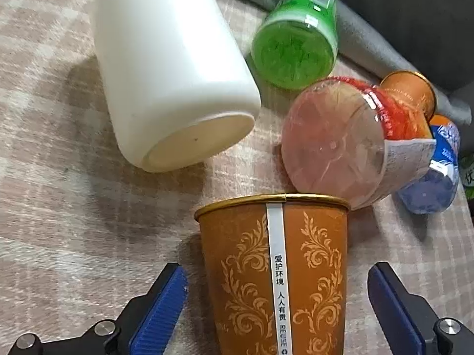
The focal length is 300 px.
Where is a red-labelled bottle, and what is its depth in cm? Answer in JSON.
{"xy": [344, 137], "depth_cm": 16.9}
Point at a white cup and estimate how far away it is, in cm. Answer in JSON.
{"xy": [173, 64], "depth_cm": 10.4}
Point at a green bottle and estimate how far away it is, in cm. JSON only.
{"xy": [297, 39], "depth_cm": 20.0}
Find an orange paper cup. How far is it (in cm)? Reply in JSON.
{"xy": [280, 298], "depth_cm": 10.3}
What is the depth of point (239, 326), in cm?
10.6
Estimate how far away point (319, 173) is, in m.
0.185
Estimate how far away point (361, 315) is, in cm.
20.4
